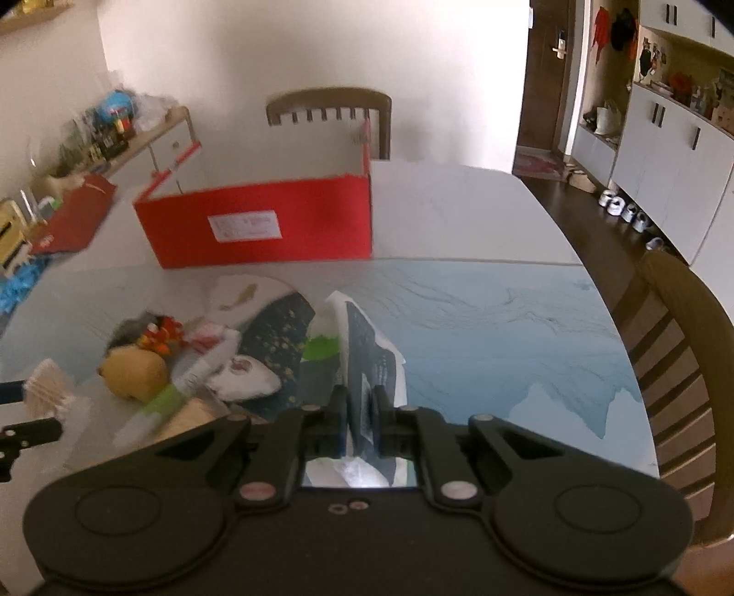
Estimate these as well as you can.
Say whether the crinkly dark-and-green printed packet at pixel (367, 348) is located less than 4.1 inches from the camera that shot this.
No
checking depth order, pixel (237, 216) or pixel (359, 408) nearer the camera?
pixel (359, 408)
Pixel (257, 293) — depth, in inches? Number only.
13.9
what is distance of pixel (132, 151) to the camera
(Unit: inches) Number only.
30.9
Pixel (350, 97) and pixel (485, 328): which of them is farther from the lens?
pixel (350, 97)
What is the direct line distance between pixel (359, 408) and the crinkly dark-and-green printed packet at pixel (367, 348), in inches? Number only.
1.0
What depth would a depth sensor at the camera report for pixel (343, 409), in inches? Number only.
4.1
